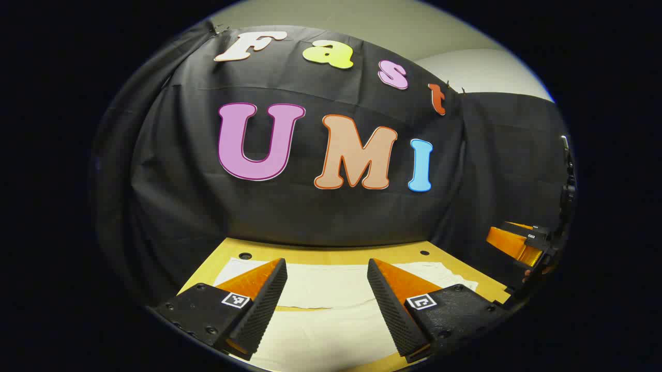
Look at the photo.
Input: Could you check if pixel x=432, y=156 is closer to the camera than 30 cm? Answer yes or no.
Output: No
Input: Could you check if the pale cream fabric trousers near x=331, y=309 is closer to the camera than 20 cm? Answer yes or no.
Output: No
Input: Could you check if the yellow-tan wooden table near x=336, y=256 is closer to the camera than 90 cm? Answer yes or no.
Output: Yes
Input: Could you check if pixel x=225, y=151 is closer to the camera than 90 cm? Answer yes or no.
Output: Yes
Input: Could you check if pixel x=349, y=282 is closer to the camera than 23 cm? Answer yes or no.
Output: No
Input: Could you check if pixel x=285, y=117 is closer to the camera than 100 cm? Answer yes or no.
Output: Yes
